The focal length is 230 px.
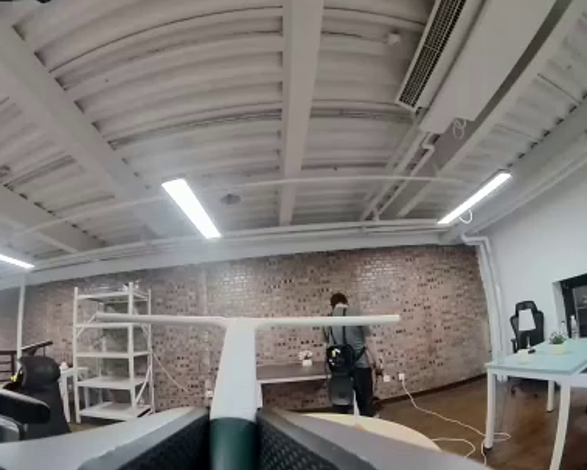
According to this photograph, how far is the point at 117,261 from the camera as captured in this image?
2.996 meters

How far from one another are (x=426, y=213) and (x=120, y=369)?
214.18 inches

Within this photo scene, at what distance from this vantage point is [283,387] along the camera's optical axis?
8.953 feet

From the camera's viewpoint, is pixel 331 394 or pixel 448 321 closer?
pixel 331 394

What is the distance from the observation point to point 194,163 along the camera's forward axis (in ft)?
7.230

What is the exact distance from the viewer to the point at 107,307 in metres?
2.667

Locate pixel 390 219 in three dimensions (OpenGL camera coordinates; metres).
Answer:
(1.424, 0.250, -3.497)

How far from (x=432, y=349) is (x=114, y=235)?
17.259ft

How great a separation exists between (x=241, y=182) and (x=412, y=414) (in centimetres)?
348.1

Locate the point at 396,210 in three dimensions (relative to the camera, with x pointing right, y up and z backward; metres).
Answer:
(1.456, 0.373, -3.354)

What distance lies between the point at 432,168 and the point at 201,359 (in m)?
3.694

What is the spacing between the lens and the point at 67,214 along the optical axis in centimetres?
221.7

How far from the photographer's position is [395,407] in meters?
2.631

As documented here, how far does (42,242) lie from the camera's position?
7.925 ft

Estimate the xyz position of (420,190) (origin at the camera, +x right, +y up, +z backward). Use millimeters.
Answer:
(1531, 570, -2829)

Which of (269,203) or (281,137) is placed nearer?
(281,137)

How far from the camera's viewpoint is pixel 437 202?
145.97 inches

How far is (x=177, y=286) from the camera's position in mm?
3045

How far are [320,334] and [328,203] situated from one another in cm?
181.4

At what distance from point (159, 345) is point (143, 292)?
0.847 metres
